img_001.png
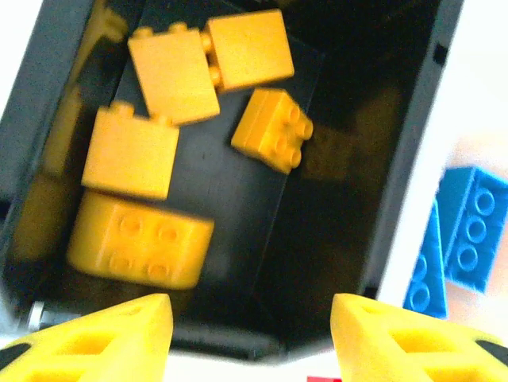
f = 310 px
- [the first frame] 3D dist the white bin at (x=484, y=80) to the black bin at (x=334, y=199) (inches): 5.8
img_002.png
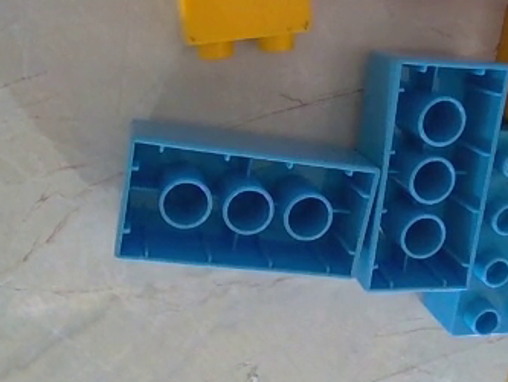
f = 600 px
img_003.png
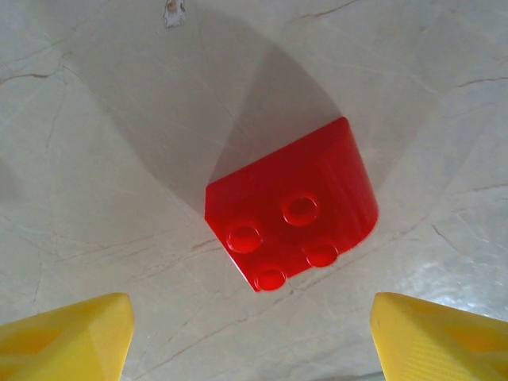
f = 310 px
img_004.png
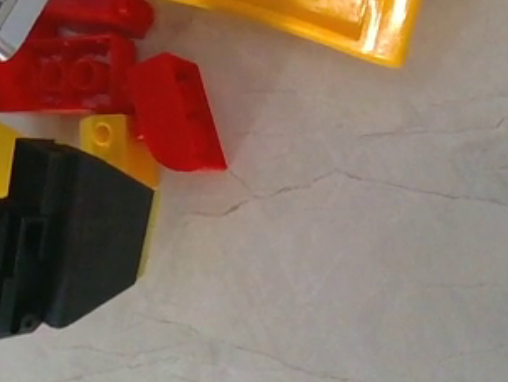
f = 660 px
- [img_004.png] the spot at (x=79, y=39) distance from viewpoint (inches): 10.9
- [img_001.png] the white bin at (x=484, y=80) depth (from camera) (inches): 7.6
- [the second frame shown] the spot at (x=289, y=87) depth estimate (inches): 6.5
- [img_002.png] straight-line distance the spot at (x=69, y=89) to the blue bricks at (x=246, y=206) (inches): 2.2
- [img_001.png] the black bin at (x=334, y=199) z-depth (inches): 5.2
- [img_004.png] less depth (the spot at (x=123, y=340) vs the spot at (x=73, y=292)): spot at (x=73, y=292)
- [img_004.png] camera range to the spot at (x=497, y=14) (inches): 9.8
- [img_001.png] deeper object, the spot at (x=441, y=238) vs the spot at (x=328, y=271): spot at (x=441, y=238)
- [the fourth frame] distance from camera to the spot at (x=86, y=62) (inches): 10.9
